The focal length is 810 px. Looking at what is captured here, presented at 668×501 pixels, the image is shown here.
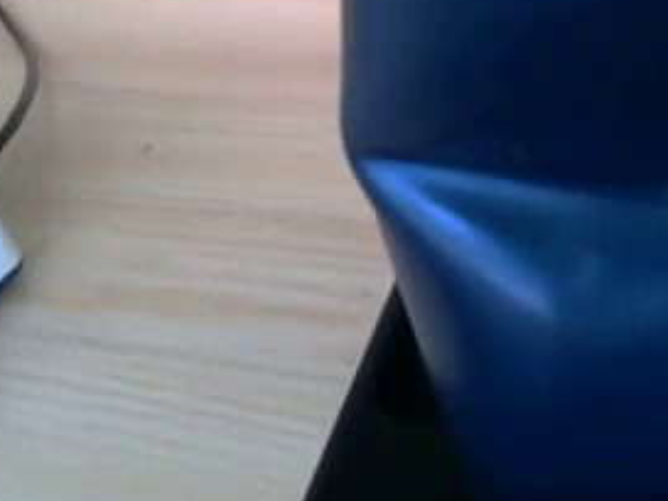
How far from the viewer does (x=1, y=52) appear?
19.98 inches

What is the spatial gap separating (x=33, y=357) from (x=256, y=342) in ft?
0.264

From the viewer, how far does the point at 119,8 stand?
0.521 meters

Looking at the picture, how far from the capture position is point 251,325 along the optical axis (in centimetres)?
31.7

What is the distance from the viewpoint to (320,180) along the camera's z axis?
0.381 metres

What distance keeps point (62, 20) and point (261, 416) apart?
0.337m

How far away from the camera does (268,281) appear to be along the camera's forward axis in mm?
335

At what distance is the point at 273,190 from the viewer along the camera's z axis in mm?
380

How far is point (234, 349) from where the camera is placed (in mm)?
310

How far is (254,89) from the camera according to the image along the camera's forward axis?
44.0 centimetres

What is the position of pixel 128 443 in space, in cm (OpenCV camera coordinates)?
(-6.4, 6.3, 28.6)

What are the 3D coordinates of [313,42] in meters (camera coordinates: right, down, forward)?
(-0.010, -0.117, 0.461)

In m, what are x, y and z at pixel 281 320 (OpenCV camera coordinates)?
(-0.018, 0.027, 0.317)

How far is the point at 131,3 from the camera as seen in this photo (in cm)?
52.3
